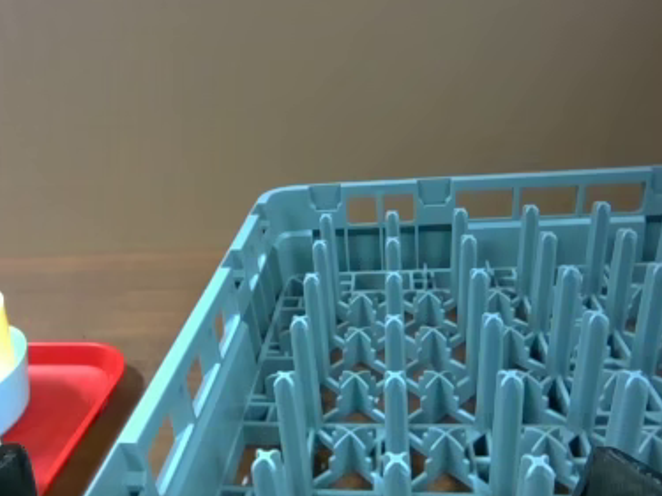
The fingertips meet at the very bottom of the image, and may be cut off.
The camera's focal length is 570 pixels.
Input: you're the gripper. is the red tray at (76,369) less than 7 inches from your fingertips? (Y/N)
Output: N.
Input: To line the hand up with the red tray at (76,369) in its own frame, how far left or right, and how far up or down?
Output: 7.3 inches left, then 7.6 inches down.
